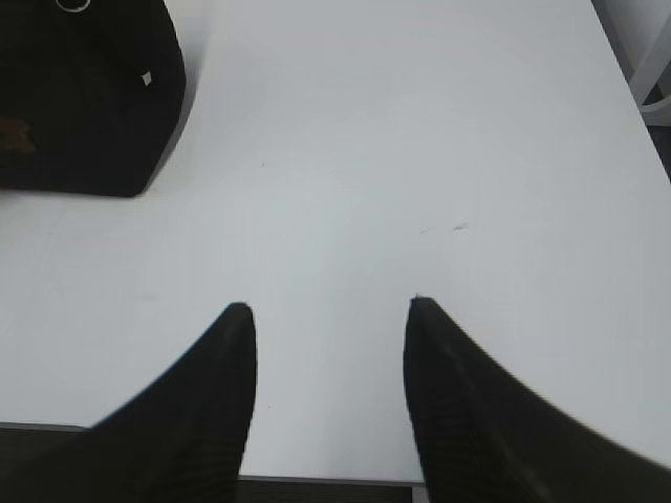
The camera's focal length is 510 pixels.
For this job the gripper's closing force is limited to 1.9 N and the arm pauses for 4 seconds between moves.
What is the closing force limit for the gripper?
The gripper's closing force is limited to 1.9 N.
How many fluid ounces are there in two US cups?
Two US cups hold 16 US fluid ounces.
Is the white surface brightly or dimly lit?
The white surface is brightly and fairly evenly lit.
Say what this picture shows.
A mostly bare white surface seen from above, with two dark gripper fingers at the bottom and a black object in the upper left corner.
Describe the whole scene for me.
A white, flat surface fills most of the view and is nearly empty apart from a few small marks. A black object with a small light-coloured spot is partly visible in the upper left corner. Two dark gripper fingers reach in from the bottom edge.
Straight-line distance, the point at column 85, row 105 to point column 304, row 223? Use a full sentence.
The 3D distance between the point at column 85, row 105 and point column 304, row 223 comes to 187 mm.
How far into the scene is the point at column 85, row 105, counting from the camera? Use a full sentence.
The depth at the point at column 85, row 105 is 390 mm.
